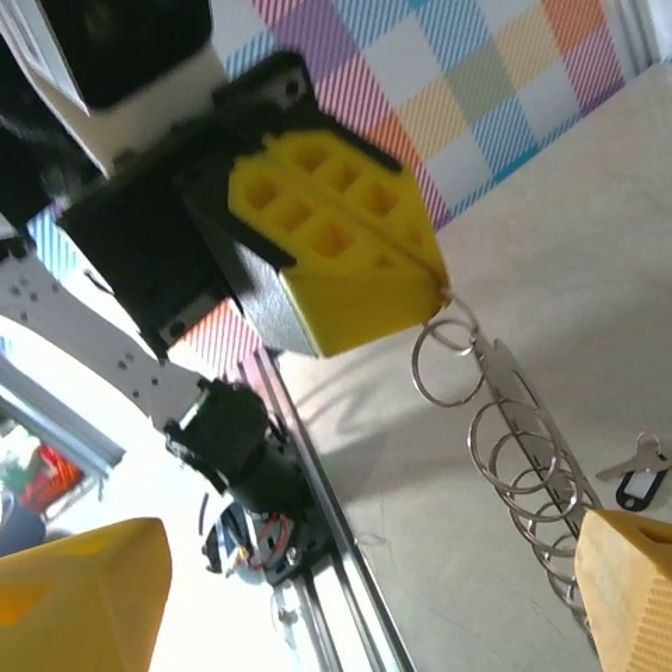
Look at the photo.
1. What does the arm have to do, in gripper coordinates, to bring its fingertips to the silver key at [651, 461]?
197 millimeters to the right, 171 millimeters down, 235 millimeters forward
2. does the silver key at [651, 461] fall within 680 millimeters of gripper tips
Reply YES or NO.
YES
